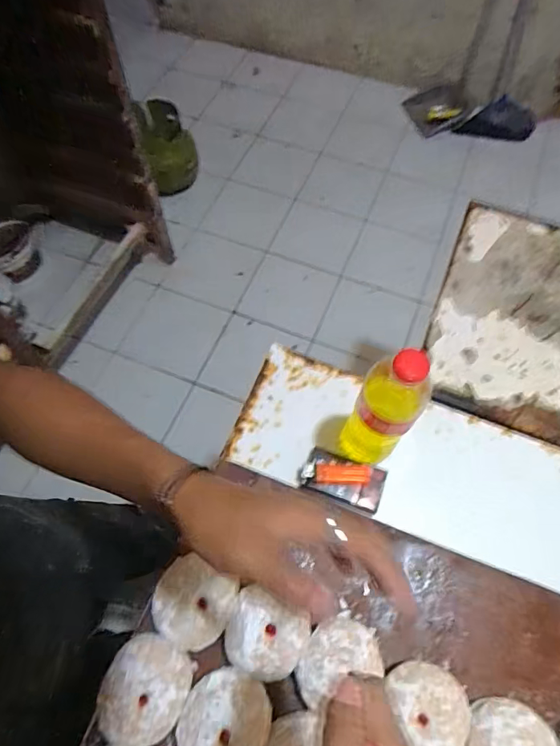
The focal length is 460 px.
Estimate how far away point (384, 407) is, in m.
0.475
